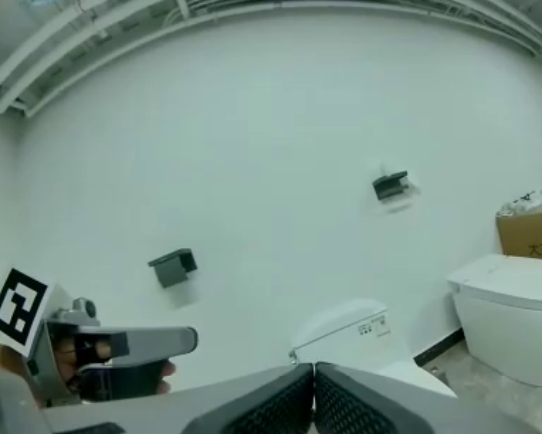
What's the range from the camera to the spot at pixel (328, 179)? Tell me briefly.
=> The camera sees the spot at pixel (328, 179) at a depth of 105.0 cm.
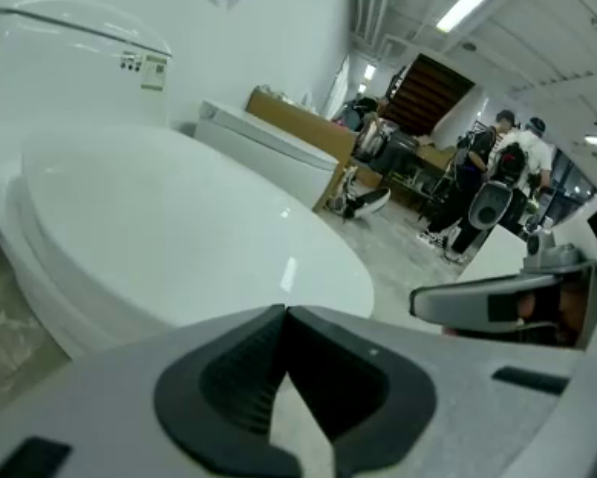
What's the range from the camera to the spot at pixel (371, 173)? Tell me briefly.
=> The camera sees the spot at pixel (371, 173) at a depth of 385.4 cm.
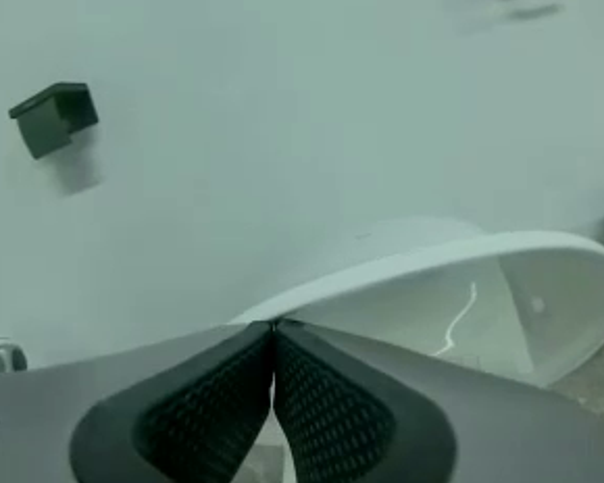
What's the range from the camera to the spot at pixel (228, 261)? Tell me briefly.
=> The camera sees the spot at pixel (228, 261) at a depth of 75.2 cm.
